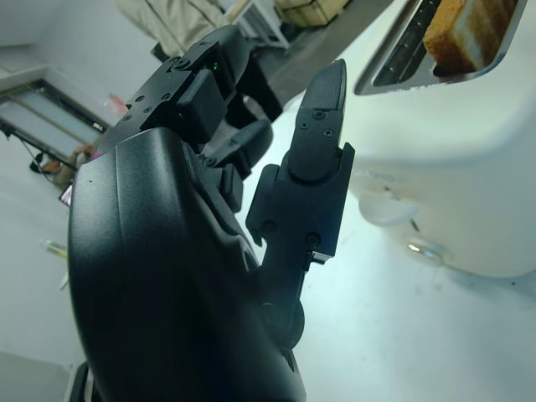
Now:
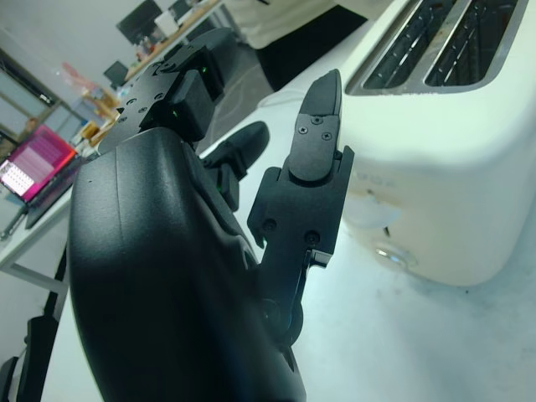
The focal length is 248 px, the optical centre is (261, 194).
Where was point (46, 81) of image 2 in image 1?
[96, 111]
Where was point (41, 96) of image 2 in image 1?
[94, 125]
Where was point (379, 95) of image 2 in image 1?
[388, 90]
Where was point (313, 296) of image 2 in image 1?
[350, 294]
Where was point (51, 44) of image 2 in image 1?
[97, 78]
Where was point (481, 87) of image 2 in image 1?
[490, 72]
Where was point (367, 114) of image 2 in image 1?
[375, 112]
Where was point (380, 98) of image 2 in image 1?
[389, 93]
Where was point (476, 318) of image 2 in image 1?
[523, 311]
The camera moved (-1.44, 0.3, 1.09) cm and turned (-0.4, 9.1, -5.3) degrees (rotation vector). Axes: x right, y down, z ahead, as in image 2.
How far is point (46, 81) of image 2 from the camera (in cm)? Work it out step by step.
Same point in image 1: (96, 111)
Lens distortion: small
With the camera's turn undone = (96, 111) rotated by (0.4, -9.1, 5.3) degrees = (42, 79)
Disparity in x = 42 − 46 = -4 px, too small to triangulate
Depth by eye ≈ 326.4 cm
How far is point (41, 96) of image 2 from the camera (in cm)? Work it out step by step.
Same point in image 1: (94, 125)
Lens distortion: small
With the camera's turn undone = (94, 125) rotated by (0.4, -9.1, 5.3) degrees = (38, 95)
Disparity in x = 38 − 41 = -3 px, too small to triangulate
Depth by eye ≈ 329.7 cm
